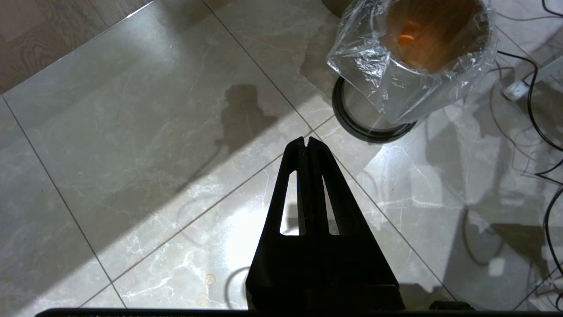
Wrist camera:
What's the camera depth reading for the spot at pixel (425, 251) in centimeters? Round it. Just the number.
70
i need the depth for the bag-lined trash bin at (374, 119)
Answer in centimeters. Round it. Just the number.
77
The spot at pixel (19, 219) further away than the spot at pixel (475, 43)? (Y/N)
Y
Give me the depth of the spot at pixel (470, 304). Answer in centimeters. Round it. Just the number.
65
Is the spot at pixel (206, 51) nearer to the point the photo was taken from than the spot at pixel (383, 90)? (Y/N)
N
